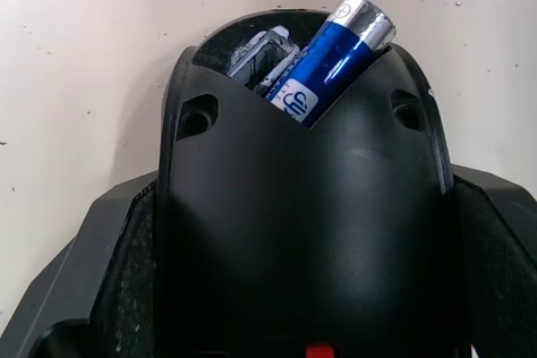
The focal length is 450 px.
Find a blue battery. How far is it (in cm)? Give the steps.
Position in the image: (357, 33)
Edge pixels: (288, 114), (377, 8)
Size in pixels = √((377 - 288)² + (114 - 8)²) = 138 px
Actual size ≈ 2.9 cm
Distance from the camera = focal length × actual size / size in pixels = 450 × 2.9 / 138 = 9.5 cm
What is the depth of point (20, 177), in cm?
10.4
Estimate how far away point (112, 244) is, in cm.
6.5
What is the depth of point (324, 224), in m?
0.08
